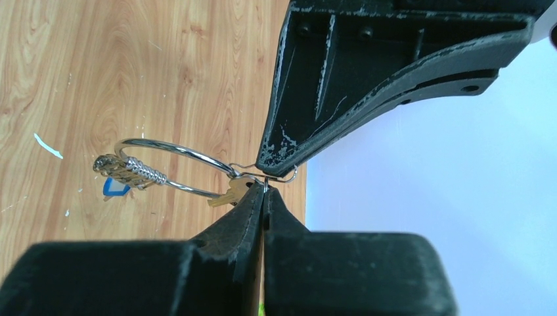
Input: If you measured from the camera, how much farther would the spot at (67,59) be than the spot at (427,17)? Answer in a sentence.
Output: The depth offset of the spot at (67,59) relative to the spot at (427,17) is 7.5 in.
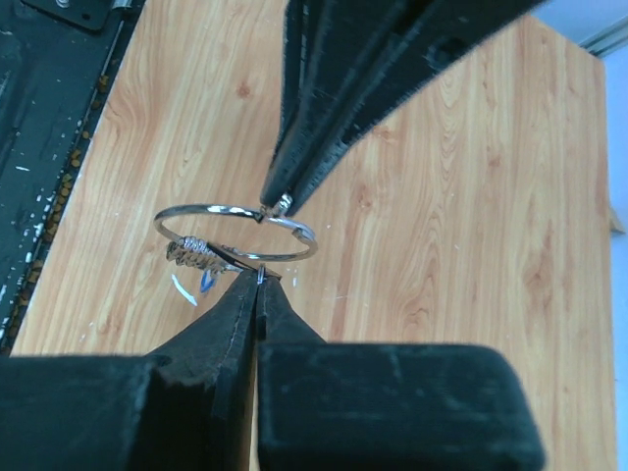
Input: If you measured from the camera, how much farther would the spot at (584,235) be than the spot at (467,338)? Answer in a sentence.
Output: The depth offset of the spot at (584,235) relative to the spot at (467,338) is 5.7 in.
